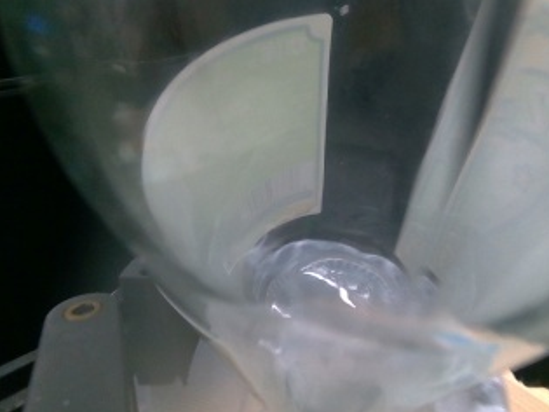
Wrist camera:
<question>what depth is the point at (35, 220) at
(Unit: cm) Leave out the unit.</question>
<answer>103.2</answer>
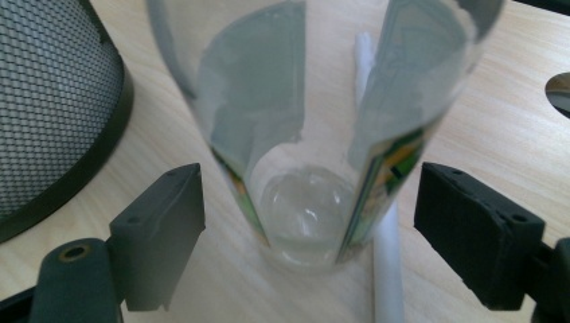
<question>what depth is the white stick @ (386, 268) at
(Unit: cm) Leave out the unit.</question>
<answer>13.8</answer>
